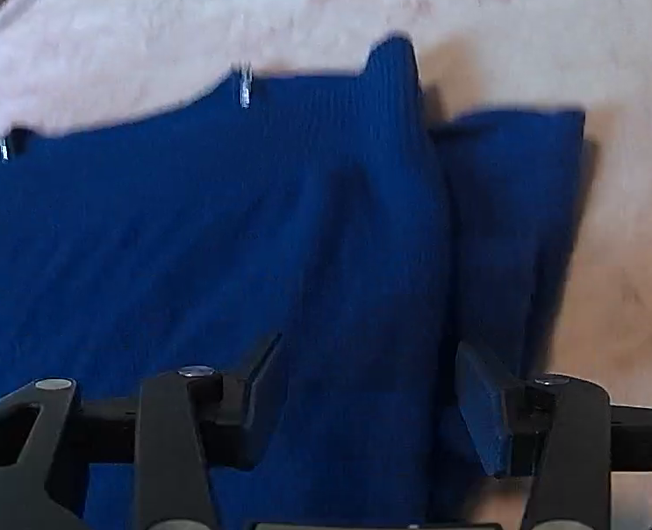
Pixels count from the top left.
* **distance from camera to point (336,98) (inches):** 10.7
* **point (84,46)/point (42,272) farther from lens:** point (84,46)
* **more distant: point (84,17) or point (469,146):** point (84,17)
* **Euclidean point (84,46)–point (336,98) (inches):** 10.5
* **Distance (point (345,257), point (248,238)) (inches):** 1.7
